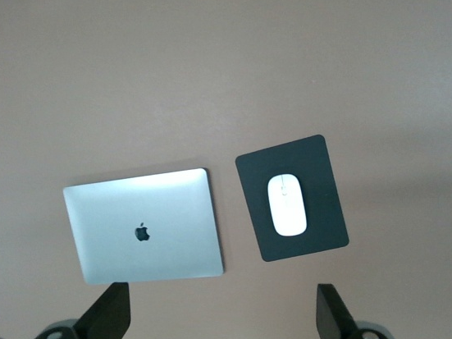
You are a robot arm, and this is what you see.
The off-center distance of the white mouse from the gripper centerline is 8.4 centimeters right.
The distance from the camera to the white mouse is 56.4 centimeters.
